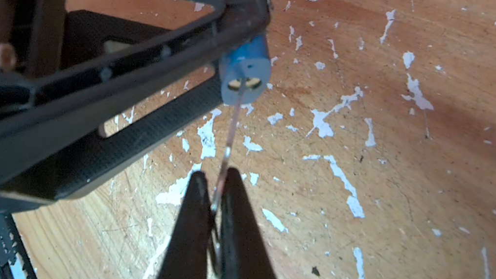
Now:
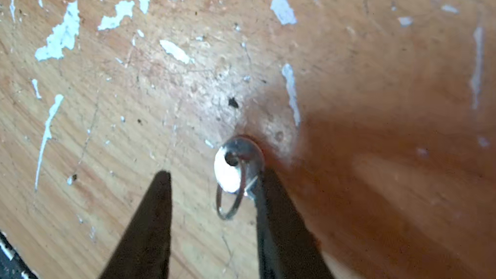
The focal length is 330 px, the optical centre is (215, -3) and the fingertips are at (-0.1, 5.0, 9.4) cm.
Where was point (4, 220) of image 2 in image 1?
out of view
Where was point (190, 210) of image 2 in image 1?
out of view
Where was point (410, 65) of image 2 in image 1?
[443, 266]
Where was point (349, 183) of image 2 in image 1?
out of view
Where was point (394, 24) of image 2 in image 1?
[430, 233]
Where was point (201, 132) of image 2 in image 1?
out of view
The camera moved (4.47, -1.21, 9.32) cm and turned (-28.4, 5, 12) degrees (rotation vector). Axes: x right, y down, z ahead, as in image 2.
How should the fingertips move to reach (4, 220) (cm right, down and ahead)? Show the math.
Match in image 1: out of view, so can't triangulate
Estimated depth ~ 17.9 cm
Right of the camera ~ -11.4 cm
Down from the camera ~ 11.4 cm
Offset = (right, down, depth) - fingertips = (-11.4, 11.4, 17.9) - (-0.1, 5.0, 9.4) = (-11.3, 6.4, 8.5) cm
Between the fingers? no
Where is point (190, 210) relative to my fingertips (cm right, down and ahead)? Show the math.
Match in image 1: out of view, so can't triangulate
Estimated depth ~ 12.7 cm
Right of the camera ~ -0.9 cm
Down from the camera ~ 7.7 cm
Offset = (right, down, depth) - fingertips = (-0.9, 7.7, 12.7) - (-0.1, 5.0, 9.4) = (-0.8, 2.7, 3.3) cm
Between the fingers? no
